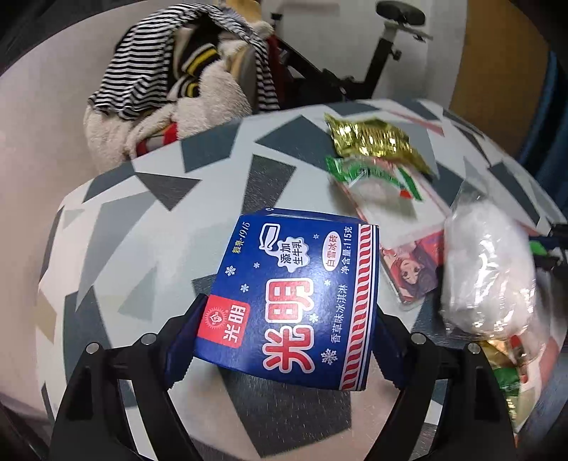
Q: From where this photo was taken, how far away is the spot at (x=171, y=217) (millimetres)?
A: 207 mm.
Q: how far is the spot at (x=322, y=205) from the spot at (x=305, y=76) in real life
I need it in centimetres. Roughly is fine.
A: 88 cm.
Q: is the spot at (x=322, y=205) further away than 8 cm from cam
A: Yes.
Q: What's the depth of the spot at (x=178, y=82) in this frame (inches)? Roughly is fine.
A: 17 in.
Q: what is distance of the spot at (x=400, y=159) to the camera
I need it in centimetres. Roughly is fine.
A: 22 cm.
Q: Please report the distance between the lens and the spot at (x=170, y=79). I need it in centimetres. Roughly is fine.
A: 42 cm.
